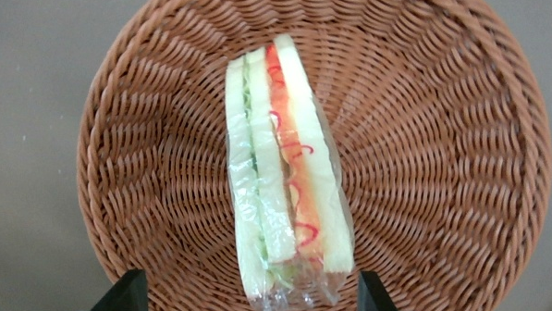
- Along the direction of approach, how far does the reddish-brown wicker basket at x=446, y=118 lie ahead of the tips? [cm] No need to be exact. Don't use digits.
- Ten centimetres
- Distance between end-effector fingertips and the sandwich at x=285, y=180? [cm] No need to be exact. Don't use digits.
- Five centimetres
- Can you confirm the reddish-brown wicker basket at x=446, y=118 lies to the right of the end effector? (yes/no)
- Yes
